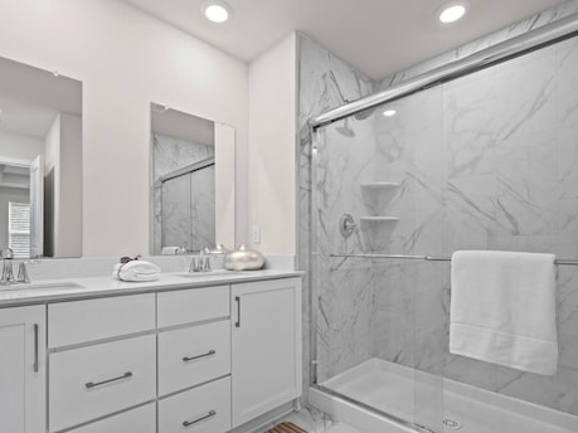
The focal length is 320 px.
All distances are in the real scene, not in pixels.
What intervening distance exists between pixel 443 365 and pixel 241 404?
1258 mm

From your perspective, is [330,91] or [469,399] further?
[330,91]

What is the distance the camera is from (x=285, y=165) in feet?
7.34

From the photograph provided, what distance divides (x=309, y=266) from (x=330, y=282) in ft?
0.75

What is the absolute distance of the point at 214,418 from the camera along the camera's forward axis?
5.01 ft

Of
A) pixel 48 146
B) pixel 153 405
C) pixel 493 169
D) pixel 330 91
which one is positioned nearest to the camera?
pixel 153 405

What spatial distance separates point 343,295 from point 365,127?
1.20 meters

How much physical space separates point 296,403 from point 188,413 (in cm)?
84

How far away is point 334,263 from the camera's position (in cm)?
235

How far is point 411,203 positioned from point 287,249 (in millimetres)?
861

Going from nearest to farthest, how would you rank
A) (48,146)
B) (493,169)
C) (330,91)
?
(48,146) < (493,169) < (330,91)

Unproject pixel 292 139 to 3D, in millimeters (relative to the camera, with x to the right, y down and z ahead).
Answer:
(21, -514, 2197)

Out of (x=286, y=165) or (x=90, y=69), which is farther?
(x=286, y=165)

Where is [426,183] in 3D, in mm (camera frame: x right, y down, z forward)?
(862, -206, 2084)

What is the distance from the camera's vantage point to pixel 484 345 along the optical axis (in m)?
1.52

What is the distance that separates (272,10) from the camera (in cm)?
203

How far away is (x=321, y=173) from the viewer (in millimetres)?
2324

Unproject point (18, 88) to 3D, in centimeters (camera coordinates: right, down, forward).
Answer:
(-134, -63, 158)

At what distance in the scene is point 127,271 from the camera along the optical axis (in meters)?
1.48

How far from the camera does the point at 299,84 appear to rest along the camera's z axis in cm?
223

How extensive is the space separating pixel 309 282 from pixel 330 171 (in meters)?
0.81

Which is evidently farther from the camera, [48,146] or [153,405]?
[48,146]

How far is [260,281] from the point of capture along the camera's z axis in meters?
1.80
